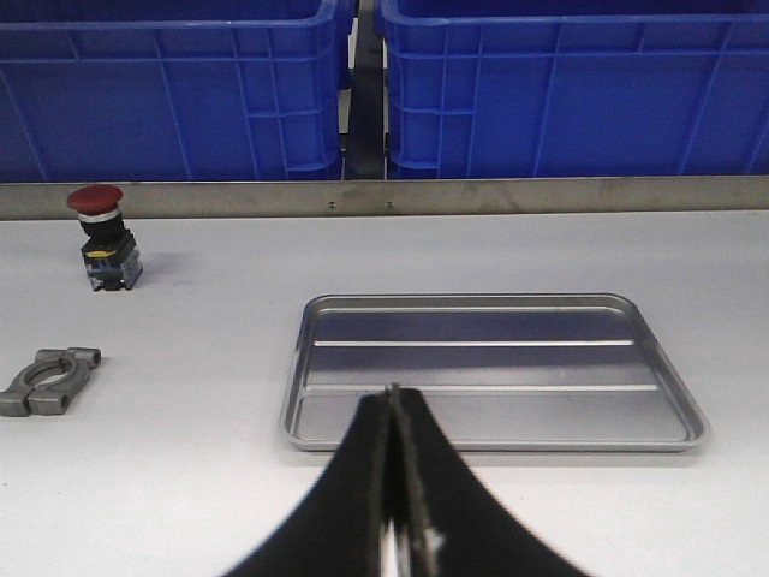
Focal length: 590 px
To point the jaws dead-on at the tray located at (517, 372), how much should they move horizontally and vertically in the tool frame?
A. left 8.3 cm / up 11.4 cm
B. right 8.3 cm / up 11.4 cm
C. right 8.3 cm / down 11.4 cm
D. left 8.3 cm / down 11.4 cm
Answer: C
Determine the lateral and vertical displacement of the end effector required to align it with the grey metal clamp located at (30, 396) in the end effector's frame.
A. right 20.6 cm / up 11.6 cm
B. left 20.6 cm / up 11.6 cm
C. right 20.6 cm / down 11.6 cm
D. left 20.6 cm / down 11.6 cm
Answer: D
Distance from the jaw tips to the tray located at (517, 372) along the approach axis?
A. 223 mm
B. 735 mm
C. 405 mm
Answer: A
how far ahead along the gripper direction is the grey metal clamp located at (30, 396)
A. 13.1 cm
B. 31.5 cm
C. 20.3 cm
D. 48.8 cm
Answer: C
